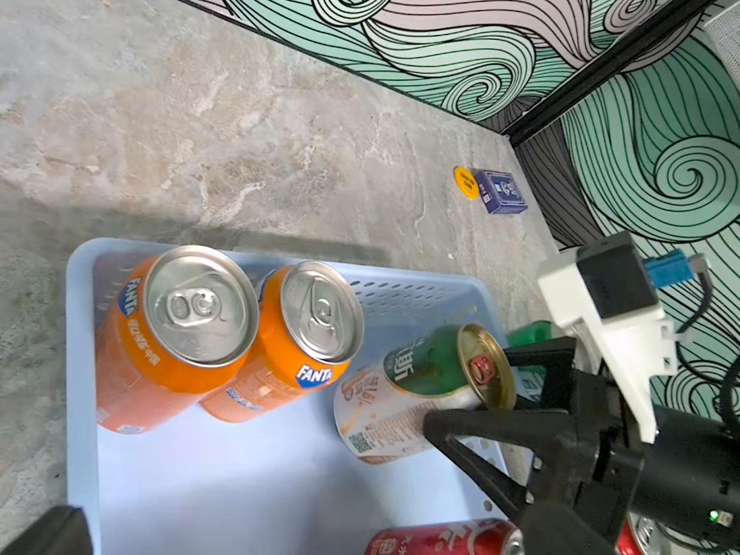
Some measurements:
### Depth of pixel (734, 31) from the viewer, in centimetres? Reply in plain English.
Roughly 64.5 cm from the viewpoint.

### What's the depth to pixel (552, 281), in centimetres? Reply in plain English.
Somewhere near 25.4 cm.

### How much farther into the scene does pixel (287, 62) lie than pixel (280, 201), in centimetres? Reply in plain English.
Around 9.9 cm deeper.

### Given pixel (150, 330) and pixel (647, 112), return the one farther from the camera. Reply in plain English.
Pixel (647, 112) sits farther back.

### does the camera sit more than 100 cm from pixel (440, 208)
nope

